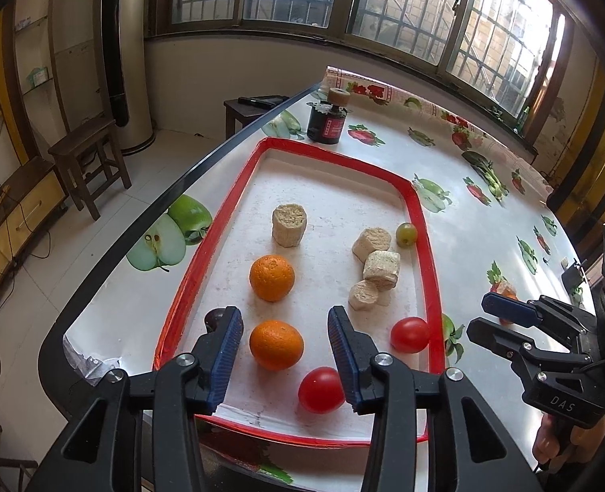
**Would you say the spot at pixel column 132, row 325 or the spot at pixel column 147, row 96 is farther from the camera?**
The spot at pixel column 147, row 96 is farther.

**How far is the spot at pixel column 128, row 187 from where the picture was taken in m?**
1.24 m from the camera.

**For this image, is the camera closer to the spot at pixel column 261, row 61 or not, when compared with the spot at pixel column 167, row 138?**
Yep.

